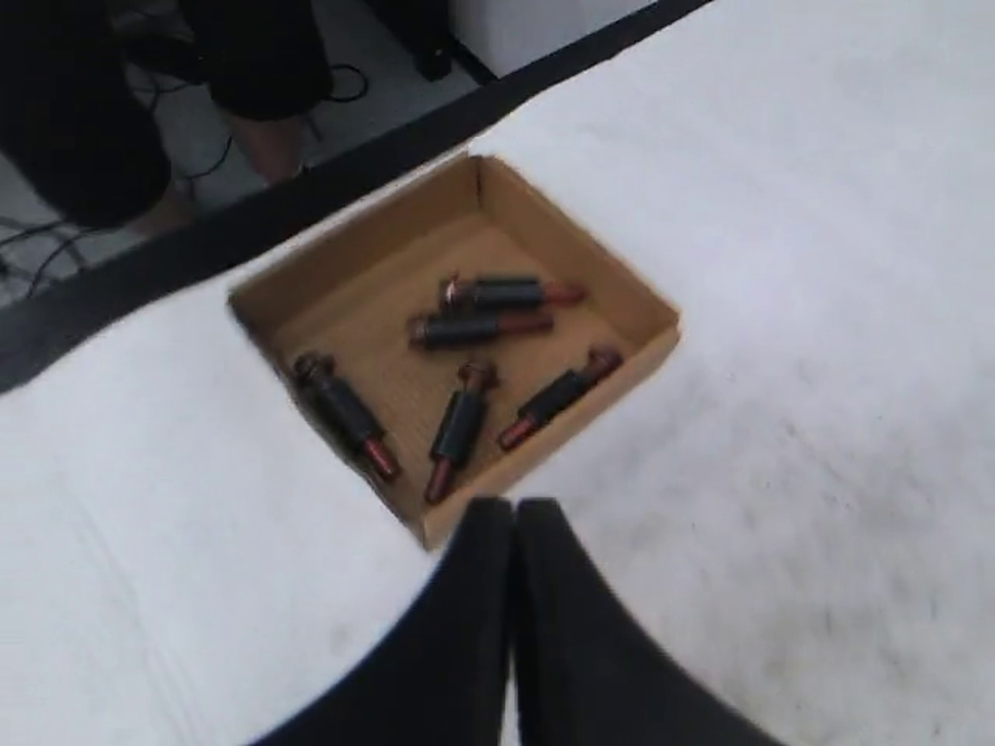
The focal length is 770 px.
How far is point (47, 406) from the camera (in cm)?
36.2
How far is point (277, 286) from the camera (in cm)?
38.1
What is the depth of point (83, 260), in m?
1.245
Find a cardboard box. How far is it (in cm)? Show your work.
Pixel: (375, 280)
Edges: (317, 433), (575, 223)
Size in the image = √((575 - 317)² + (433 - 223)²) = 333 px
Real size ≈ 15.7 cm
Distance = focal length · real size / size in the image = 770 · 15.7 / 333 = 36.3 cm
